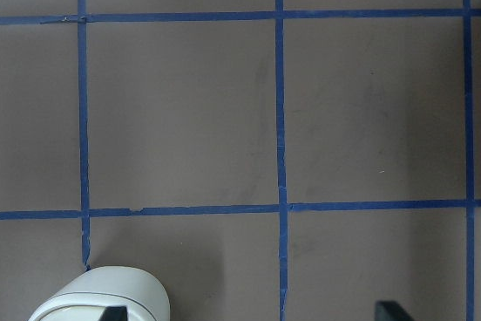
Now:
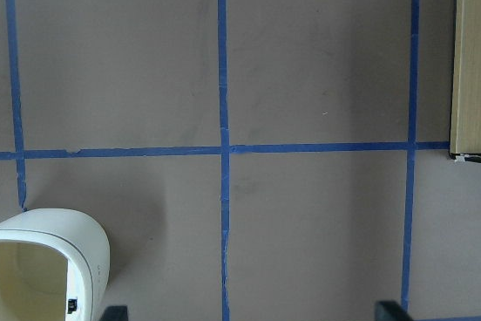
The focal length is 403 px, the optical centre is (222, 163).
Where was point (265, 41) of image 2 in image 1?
[321, 103]
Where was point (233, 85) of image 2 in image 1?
[290, 144]
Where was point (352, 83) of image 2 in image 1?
[408, 141]
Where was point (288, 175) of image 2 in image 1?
[346, 233]
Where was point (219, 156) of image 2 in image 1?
[277, 214]
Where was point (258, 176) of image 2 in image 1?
[316, 234]
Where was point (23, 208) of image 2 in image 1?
[86, 266]
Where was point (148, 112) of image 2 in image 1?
[208, 171]
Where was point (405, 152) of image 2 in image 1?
[464, 209]
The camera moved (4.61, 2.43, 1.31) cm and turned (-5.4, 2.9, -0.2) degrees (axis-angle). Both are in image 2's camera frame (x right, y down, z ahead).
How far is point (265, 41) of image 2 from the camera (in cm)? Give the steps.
Match in image 1: (321, 103)
Lens distortion: small
Corrected for the turn = (321, 103) rotated by (5.4, -2.9, 0.2) degrees = (302, 65)
Parallax in x = 302 − 265 = 37 px
Pixels from centre = 302 − 222 = 80 px
Depth = (focal length × move right − pixels from centre × move ahead) ÷ parallax = (403 × 4.61 − 80 × 1.31) ÷ 37 = (1857.83 − 104.8) ÷ 37 = 1753.03 ÷ 37 = 47.4 cm
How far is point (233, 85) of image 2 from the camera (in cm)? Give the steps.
Match in image 1: (290, 144)
Lens distortion: small
Corrected for the turn = (290, 144) rotated by (5.4, -2.9, 0.2) degrees = (270, 106)
Parallax in x = 270 − 233 = 37 px
Pixels from centre = 270 − 222 = 48 px
Depth = (focal length × move right − pixels from centre × move ahead) ÷ parallax = (403 × 4.61 − 48 × 1.31) ÷ 37 = (1857.83 − 62.88) ÷ 37 = 1794.95 ÷ 37 = 48.5 cm
